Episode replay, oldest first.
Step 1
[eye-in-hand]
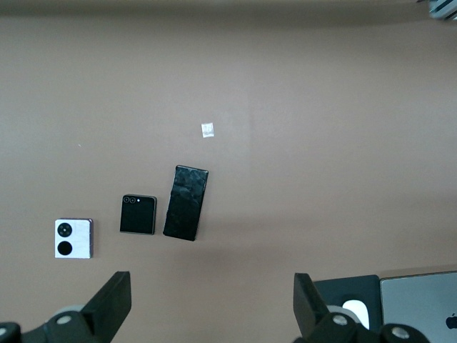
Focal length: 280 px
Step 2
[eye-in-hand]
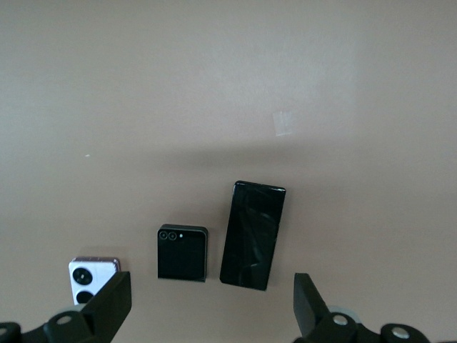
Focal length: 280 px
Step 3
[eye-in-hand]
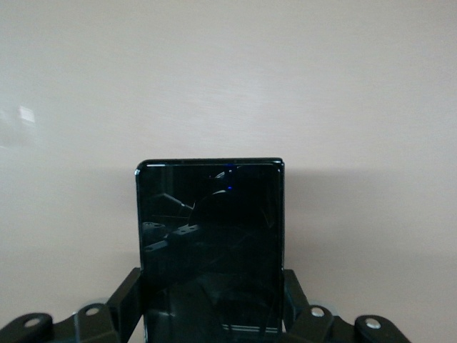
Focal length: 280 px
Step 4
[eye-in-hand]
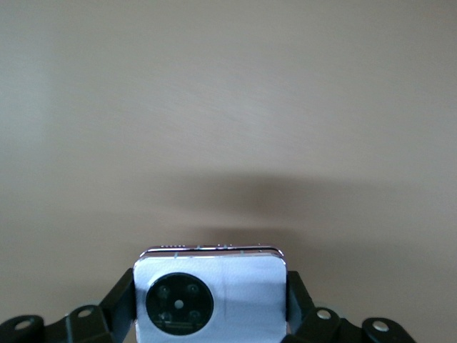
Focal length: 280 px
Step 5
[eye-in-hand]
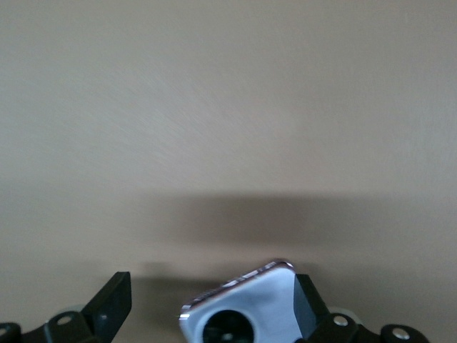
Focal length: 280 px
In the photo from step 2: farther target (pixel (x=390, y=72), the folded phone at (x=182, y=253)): the folded phone at (x=182, y=253)
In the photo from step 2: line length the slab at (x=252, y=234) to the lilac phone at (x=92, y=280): 257 mm
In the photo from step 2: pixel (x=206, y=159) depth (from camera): 385 mm
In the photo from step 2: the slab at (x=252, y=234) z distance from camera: 391 mm
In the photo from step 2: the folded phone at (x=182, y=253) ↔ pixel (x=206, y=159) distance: 141 mm
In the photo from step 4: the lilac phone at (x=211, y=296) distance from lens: 135 mm
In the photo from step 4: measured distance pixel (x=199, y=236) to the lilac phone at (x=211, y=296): 104 mm
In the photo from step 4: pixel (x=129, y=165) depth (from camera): 236 mm
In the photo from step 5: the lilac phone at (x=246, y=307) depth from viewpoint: 168 mm
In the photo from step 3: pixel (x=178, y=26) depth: 200 mm
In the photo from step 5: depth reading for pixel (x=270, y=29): 175 mm
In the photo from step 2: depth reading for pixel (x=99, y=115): 381 mm
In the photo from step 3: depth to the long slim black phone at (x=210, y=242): 130 mm
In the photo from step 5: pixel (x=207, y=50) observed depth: 175 mm
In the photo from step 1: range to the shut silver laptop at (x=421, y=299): 625 mm
